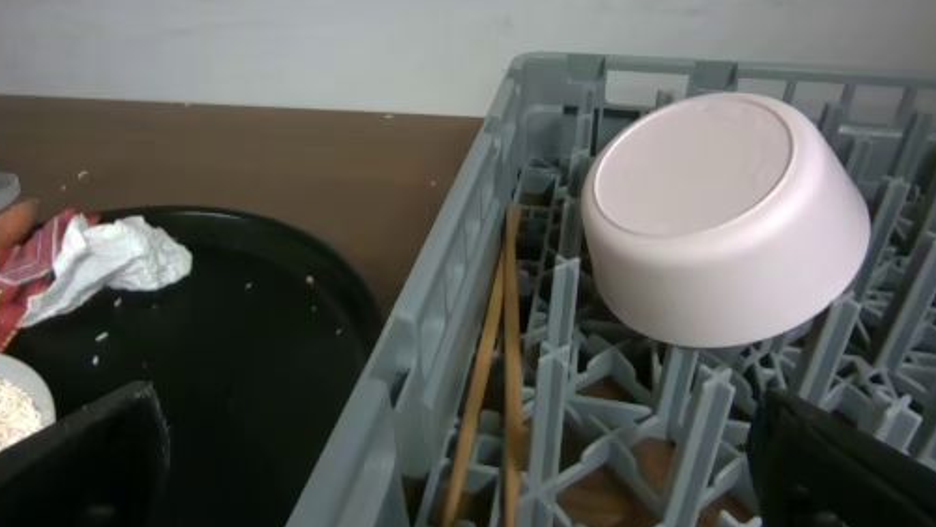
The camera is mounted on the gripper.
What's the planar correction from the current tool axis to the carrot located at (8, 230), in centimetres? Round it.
left by 30cm; down by 12cm

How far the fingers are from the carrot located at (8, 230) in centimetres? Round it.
43cm

